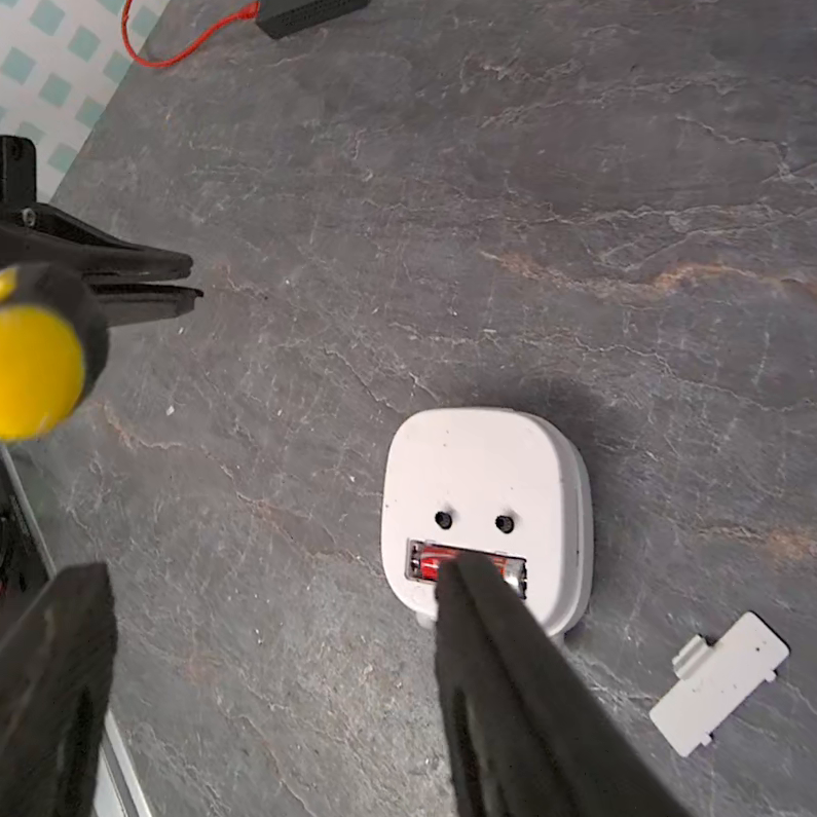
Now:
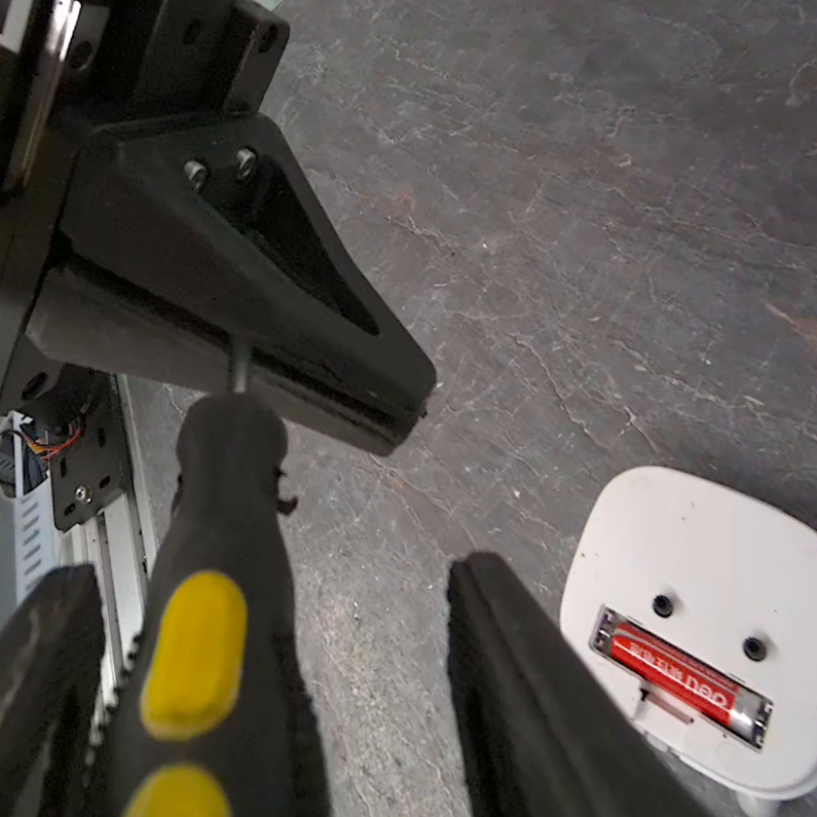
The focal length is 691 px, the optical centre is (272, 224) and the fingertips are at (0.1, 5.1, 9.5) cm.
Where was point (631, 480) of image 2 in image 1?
[405, 429]
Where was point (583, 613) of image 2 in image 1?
[395, 550]
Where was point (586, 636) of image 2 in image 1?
[401, 568]
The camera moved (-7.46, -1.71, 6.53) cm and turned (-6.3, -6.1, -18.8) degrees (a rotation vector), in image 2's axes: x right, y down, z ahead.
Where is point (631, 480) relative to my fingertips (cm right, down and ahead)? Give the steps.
In image 1: (405, 429)
Lens distortion: small
Without the rotation = (405, 429) rotated by (6.3, 6.1, 18.8) degrees = (416, 396)
Disparity in x = 416 − 631 = -215 px
Pixels from centre = 416 − 272 = 144 px
Depth = (focal length × move right − pixels from centre × move ahead) ÷ disparity = (691 × (-7.46) − 144 × 6.53) ÷ (-215) = (-5154.86 − 940.32) ÷ (-215) = -6095.18 ÷ (-215) = 28.3 cm
Right of the camera ≈ 14.8 cm
Down from the camera ≈ 9.8 cm
From the fingertips = (right, down, depth) − fingertips = (14.8, 9.8, 28.3) − (0.1, 5.1, 9.5) = (14.7, 4.7, 18.8) cm
Would closing now pinch that exact spot? no
